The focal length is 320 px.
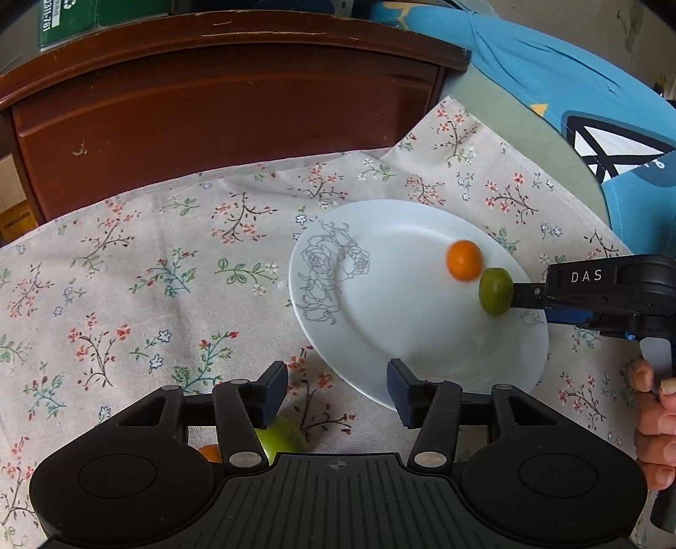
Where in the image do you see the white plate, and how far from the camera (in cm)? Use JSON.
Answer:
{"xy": [380, 338], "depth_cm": 19.8}

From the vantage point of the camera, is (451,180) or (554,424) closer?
(554,424)

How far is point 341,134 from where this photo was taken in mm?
312

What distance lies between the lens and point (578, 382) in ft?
0.656

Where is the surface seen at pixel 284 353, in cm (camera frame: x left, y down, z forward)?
(3.3, 3.7, 18.5)

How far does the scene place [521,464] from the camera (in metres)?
0.053

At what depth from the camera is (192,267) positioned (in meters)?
0.213

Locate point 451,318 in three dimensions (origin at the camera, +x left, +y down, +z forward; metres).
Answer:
(-0.081, 0.019, 0.218)

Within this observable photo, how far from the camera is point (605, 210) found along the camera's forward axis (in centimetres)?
19.9

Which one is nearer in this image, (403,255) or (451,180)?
(403,255)

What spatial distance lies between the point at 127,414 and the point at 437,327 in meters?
0.191

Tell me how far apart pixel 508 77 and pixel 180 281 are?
0.364 meters

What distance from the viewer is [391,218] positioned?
274mm

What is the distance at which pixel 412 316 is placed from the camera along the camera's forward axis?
0.214m

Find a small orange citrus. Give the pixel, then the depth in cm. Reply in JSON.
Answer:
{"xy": [464, 260], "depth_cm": 23.4}

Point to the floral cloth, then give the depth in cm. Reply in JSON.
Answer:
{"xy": [147, 275], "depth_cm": 20.0}

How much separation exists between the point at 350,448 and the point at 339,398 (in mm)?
30

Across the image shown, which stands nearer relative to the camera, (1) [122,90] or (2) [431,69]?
(1) [122,90]

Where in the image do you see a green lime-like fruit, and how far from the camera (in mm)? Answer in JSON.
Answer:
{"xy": [494, 292], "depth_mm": 214}

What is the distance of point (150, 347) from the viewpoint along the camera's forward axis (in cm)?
16.7

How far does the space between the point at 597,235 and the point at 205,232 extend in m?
0.342

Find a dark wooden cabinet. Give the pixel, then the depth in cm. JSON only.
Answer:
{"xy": [211, 106], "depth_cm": 22.1}
